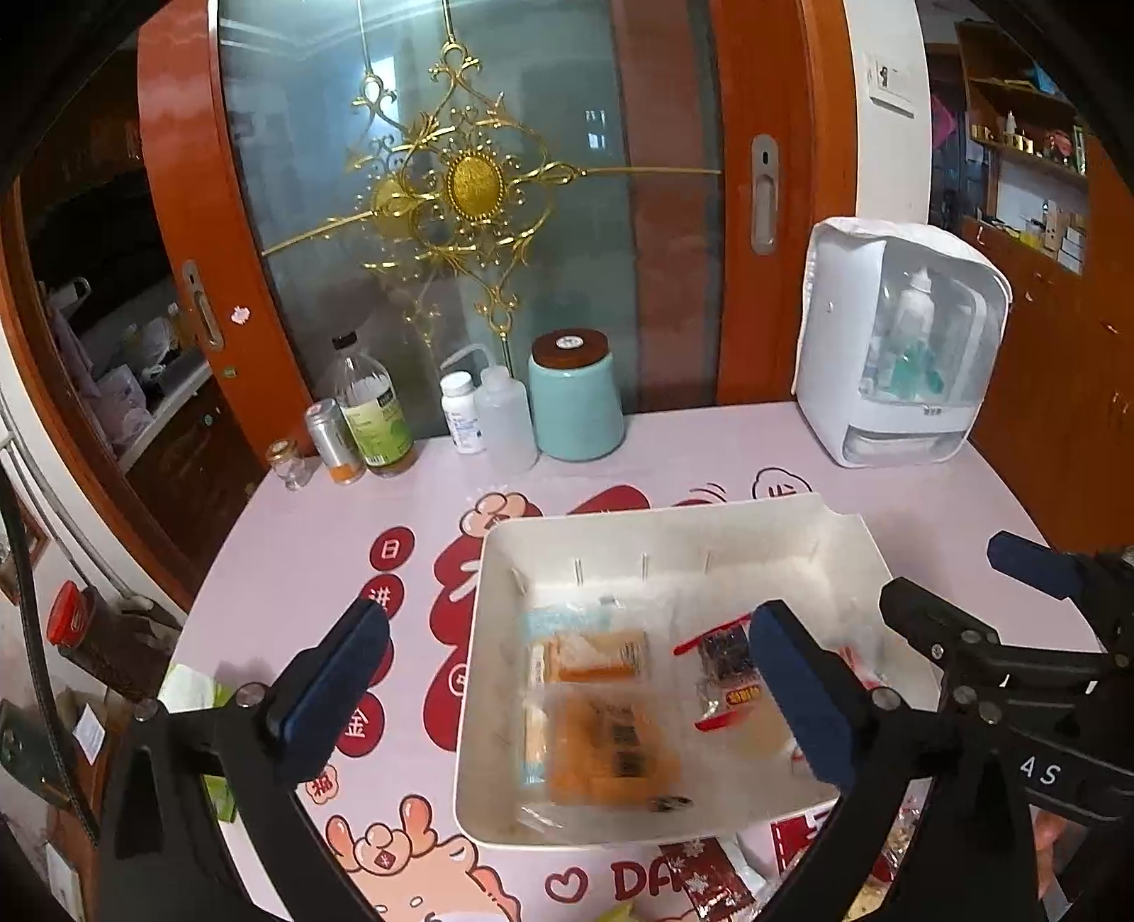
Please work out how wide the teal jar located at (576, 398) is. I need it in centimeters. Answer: 10.0
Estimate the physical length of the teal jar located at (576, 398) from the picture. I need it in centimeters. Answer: 15.8
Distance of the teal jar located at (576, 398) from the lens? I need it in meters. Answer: 0.468
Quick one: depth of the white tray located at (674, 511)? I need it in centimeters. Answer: 33.5
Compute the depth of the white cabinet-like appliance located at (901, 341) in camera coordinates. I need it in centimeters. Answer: 36.3
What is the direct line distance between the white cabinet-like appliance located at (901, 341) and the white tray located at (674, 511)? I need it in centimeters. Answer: 34.4
